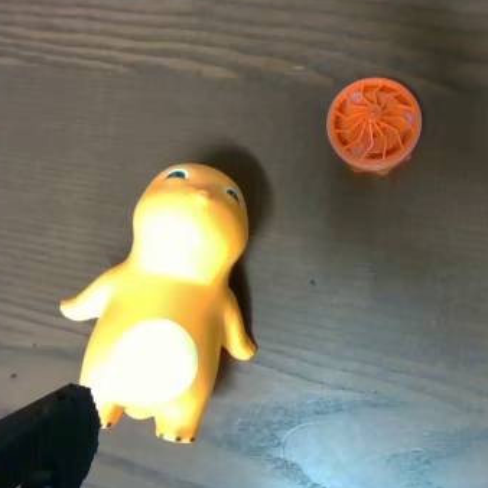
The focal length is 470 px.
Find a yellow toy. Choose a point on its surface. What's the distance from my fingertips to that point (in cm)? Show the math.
Where the fingertips would meet: at (306, 412), depth ≈ 9.5 cm
Yellow toy: at (160, 302), depth ≈ 22.6 cm
Ahead = object depth − fingertip depth = 22.6 − 9.5 = 13.1 cm
Right of the fingertips ≈ -7.2 cm
Down from the fingertips ≈ -0.7 cm
Distance = √(ahead² + right² + down²) = √(13.1² + (-7.2)² + (-0.7)²) = 15.0 cm
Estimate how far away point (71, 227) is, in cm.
30.3
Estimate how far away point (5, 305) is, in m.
0.304
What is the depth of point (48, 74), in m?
0.318
